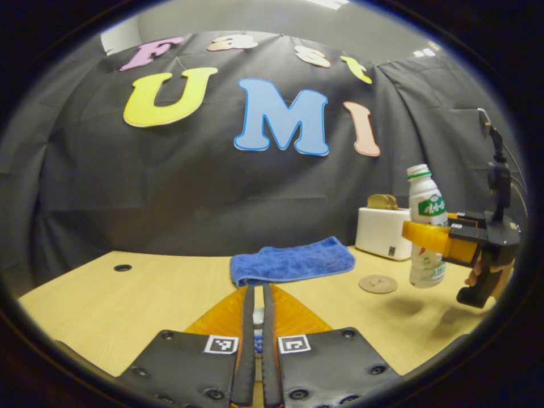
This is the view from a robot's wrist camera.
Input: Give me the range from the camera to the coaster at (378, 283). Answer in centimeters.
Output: Approximately 32.6 cm.
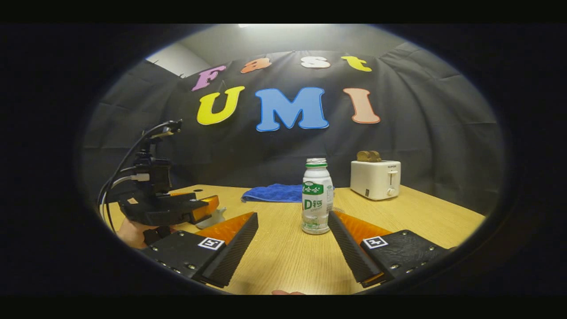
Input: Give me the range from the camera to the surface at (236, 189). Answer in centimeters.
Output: Approximately 64.2 cm.
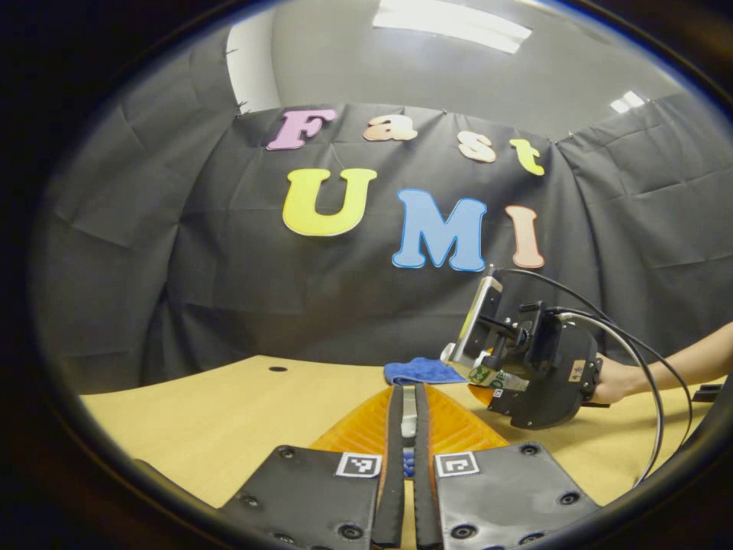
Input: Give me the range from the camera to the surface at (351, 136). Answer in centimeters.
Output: Approximately 94.2 cm.
